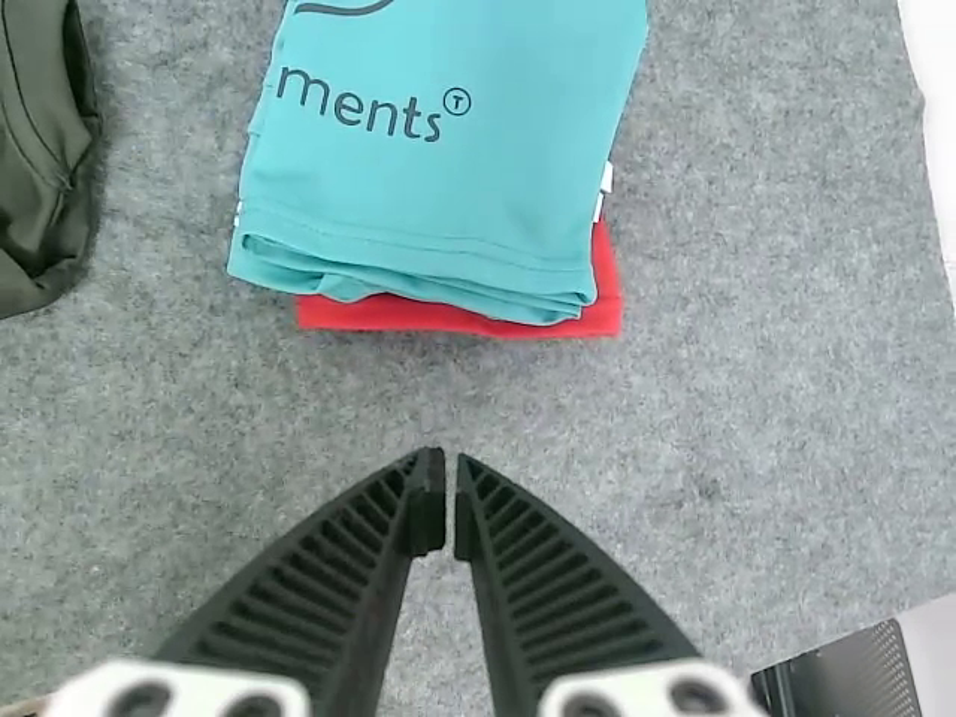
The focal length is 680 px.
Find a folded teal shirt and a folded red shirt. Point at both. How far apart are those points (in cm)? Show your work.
Folded teal shirt: at (447, 133), depth: about 27.4 cm
Folded red shirt: at (447, 317), depth: about 27.9 cm
Offset in the image plane: about 7.4 cm
Depth offset = 27.9 - 27.4 = 0.5 cm
Distance = sqrt(offset in the image plane^2 + depth offset^2) = sqrt(7.4^2 + 0.5^2) = 7.4 cm
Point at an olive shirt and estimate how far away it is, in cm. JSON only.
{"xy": [38, 148], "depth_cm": 25.8}
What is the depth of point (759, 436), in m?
0.36
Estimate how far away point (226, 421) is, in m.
0.28
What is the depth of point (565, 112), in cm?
28.4
